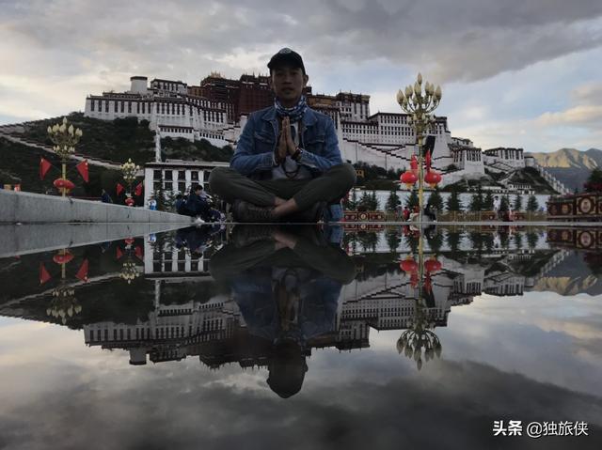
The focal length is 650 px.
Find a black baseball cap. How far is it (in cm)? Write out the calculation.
Location: (286, 59)
Edge pixels: (270, 59), (302, 59)
Size in pixels = 302 - 270 = 32 px
True size ≈ 16.2 cm
Depth = focal length × true size / size in pixels = 650 × 16.2 / 32 = 329.1 cm
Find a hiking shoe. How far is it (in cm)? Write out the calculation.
Location: (251, 212)
Edge pixels: (232, 209), (276, 219)
Size in pixels = √((276 - 232)² + (219 - 209)²) = 45 px
True size ≈ 25.6 cm
Depth = focal length × true size / size in pixels = 650 × 25.6 / 45 = 369.8 cm
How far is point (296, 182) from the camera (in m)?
3.420
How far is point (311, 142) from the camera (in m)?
3.425
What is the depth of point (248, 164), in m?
3.300
